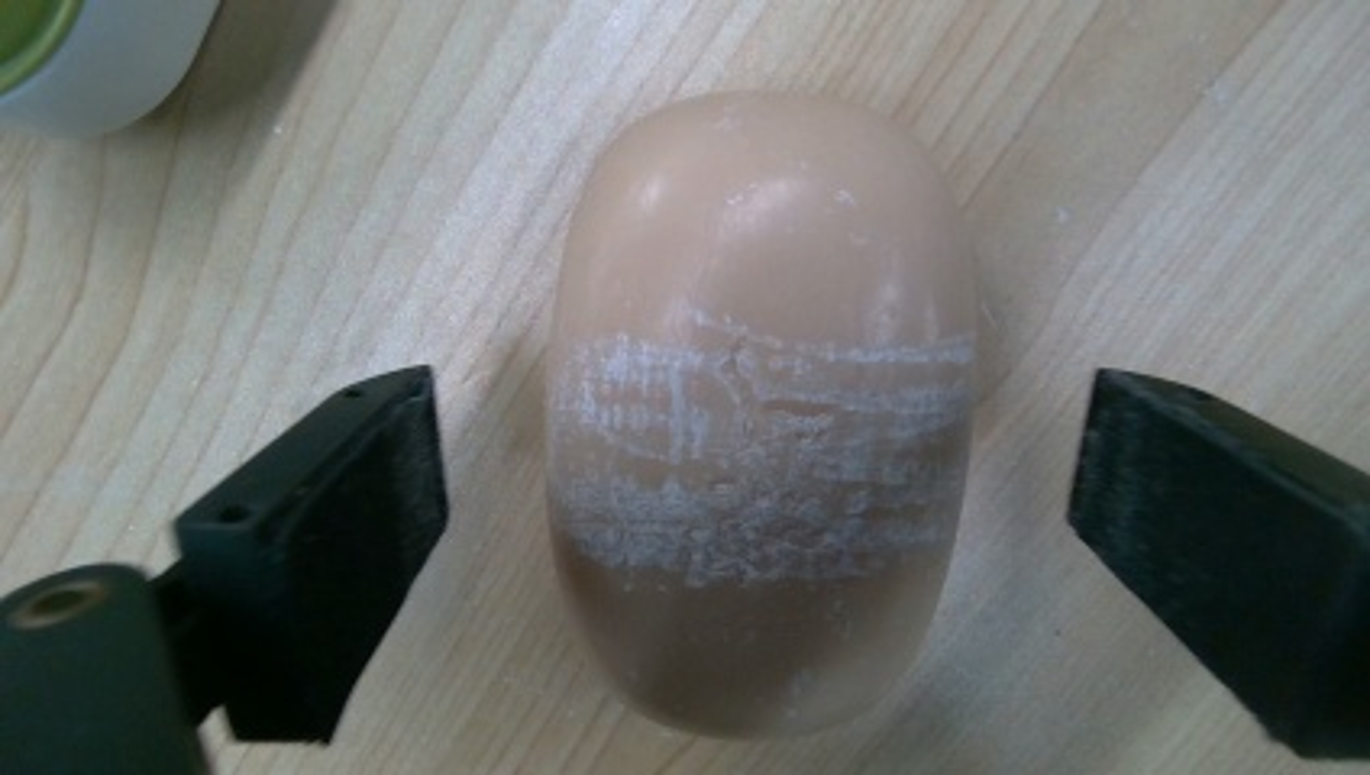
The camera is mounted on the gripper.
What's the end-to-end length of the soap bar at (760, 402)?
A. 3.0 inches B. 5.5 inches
A.
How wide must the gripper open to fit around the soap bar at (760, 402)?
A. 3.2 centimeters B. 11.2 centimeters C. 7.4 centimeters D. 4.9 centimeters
D.
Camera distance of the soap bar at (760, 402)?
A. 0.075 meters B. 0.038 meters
A.
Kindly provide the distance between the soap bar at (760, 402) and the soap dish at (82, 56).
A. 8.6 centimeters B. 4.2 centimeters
A.
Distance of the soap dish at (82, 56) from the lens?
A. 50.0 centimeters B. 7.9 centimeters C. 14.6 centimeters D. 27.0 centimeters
B.
